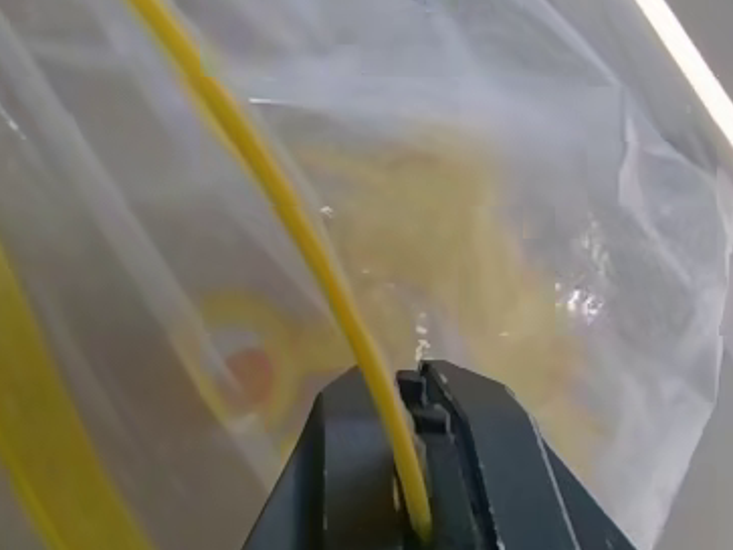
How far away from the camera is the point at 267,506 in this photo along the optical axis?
0.066 m

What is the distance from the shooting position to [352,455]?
7.0cm

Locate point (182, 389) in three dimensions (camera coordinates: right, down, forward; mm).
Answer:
(-25, 16, 108)

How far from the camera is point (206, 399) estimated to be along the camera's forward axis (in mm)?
110

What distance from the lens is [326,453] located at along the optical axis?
0.229 feet

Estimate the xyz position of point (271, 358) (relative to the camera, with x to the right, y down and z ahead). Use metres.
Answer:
(-0.015, 0.013, 0.122)

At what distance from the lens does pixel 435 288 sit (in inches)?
5.79

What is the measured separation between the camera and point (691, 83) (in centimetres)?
31.3

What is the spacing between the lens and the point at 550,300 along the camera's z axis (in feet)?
0.556

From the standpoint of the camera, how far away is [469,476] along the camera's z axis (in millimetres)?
70

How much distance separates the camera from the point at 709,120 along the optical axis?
0.307 m
